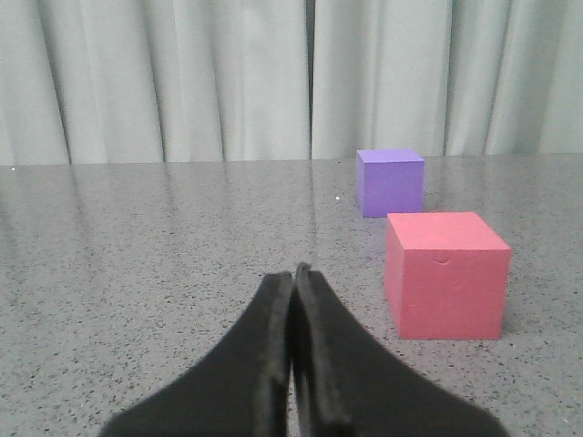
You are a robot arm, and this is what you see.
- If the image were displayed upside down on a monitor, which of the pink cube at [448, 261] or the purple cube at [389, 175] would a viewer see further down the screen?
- The purple cube
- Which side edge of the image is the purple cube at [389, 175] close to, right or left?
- Right
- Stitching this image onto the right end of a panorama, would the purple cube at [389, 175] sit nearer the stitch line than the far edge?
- No
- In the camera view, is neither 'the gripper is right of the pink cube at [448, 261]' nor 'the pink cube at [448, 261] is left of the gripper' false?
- No
